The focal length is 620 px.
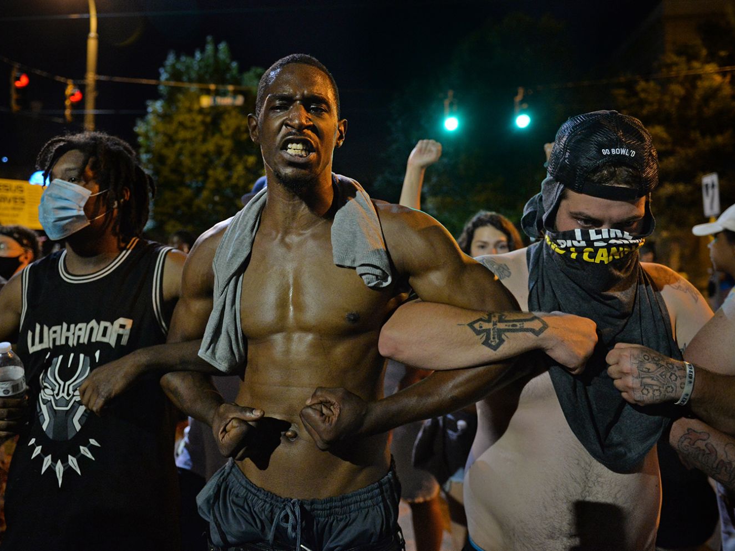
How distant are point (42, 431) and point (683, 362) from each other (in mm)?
2648

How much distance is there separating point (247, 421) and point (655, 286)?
1639 millimetres

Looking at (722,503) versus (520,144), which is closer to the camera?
(722,503)

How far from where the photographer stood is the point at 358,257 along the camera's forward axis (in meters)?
2.20

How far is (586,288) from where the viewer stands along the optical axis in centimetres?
231

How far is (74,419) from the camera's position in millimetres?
2723

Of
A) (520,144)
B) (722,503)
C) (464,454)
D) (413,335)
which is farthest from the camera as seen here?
(520,144)

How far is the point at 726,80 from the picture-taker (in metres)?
19.8

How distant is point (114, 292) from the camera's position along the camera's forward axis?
2869 mm

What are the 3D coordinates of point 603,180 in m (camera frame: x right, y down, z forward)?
(0.85, -0.34, 2.24)

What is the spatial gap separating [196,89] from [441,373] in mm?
31418

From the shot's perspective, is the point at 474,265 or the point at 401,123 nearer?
the point at 474,265

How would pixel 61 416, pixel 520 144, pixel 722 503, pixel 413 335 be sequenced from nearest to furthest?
pixel 413 335
pixel 61 416
pixel 722 503
pixel 520 144

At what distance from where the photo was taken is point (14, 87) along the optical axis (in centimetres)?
1332

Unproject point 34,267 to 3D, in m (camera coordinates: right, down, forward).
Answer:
(-1.67, -0.04, 3.05)

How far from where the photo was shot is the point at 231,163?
100 ft

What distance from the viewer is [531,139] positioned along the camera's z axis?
28737mm

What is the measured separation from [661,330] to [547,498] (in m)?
0.75

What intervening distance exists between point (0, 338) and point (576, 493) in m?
2.78

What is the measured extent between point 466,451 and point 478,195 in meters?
25.3

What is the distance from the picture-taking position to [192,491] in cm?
401

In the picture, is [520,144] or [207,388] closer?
[207,388]

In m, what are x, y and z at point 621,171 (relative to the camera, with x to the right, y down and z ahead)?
(0.91, -0.37, 2.23)
